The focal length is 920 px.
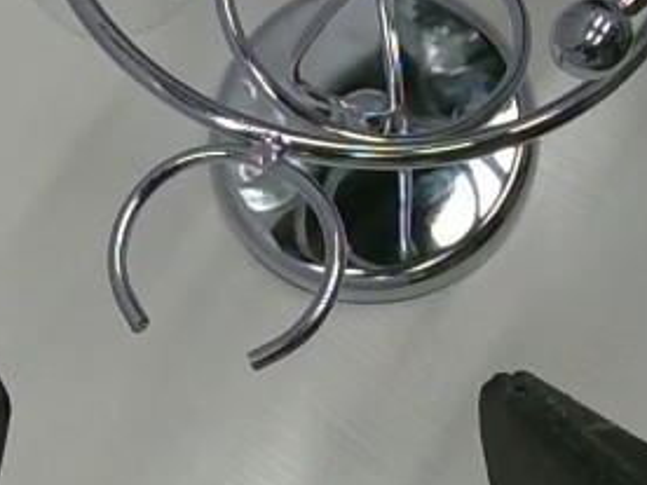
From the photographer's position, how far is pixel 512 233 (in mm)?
409

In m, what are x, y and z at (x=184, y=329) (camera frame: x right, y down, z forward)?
(-0.064, 0.040, 0.415)

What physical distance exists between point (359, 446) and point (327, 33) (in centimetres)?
18.3

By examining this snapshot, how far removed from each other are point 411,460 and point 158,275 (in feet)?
0.463

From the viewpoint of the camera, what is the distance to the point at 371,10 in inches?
16.37

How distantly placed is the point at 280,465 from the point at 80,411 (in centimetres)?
9.5

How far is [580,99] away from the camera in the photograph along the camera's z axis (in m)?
0.194

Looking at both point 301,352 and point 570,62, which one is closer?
point 570,62

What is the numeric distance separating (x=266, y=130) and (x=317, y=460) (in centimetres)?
24.3

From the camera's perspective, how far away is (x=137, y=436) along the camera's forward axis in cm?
40.7

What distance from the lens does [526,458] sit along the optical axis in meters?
0.127

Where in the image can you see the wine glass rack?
(404, 212)

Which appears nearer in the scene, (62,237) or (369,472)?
(369,472)

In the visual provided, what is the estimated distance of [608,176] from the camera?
40.9 cm

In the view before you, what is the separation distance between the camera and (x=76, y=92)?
44.4cm

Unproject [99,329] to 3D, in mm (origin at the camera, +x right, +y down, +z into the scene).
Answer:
(-104, 40, 419)

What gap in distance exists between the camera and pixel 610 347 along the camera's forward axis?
0.394 m

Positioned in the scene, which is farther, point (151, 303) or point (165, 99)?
point (151, 303)
